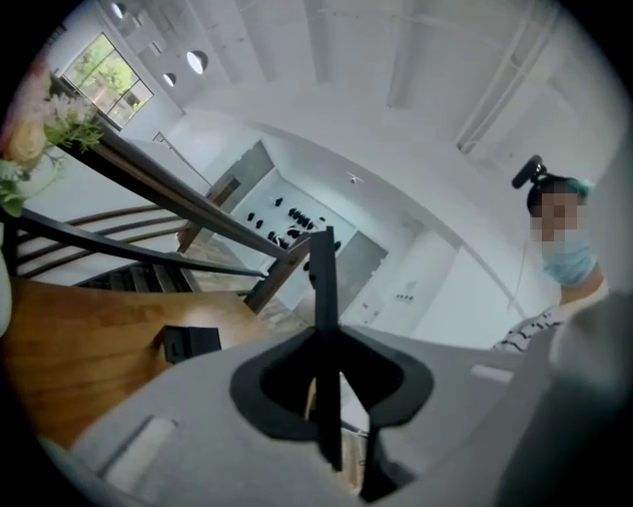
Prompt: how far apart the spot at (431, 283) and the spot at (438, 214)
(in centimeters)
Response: About 80 centimetres

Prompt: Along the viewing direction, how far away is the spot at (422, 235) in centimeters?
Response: About 305 centimetres

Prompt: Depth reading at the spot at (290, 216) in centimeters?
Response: About 410 centimetres

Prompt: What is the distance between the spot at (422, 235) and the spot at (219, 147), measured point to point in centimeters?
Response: About 490 centimetres

